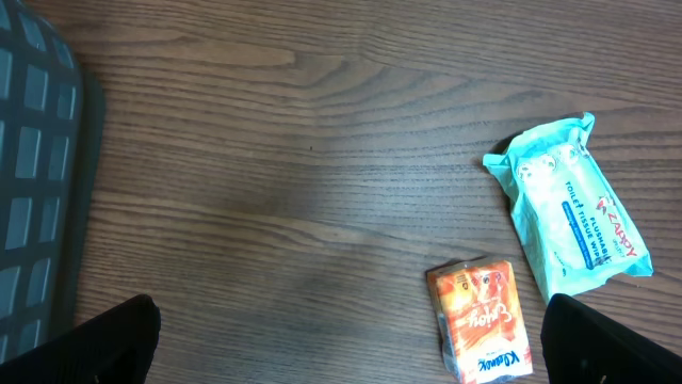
orange tissue pack (x, y)	[482, 321]
range pixel [128, 46] to the teal wipes packet seen at [570, 208]	33 cm
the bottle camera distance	No bottle in this image
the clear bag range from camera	Clear bag not visible
